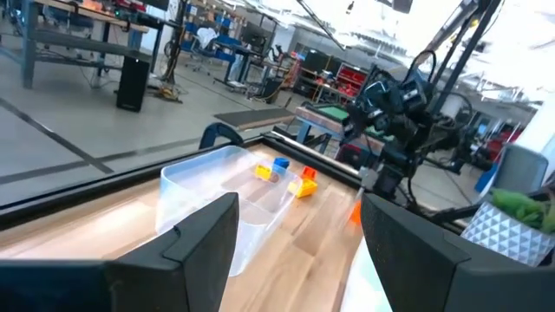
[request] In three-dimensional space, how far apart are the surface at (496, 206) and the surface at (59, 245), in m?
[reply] Roughly 0.726 m.
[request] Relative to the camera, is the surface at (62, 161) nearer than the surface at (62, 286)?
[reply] No.
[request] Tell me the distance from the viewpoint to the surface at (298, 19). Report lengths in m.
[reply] Roughly 4.434 m.
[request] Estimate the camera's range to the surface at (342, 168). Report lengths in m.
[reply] Roughly 0.836 m.
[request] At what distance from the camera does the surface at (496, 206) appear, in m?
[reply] Roughly 0.570 m.
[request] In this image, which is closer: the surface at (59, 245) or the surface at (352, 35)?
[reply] The surface at (59, 245).
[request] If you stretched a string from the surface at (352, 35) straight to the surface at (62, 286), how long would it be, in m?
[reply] Roughly 4.704 m.
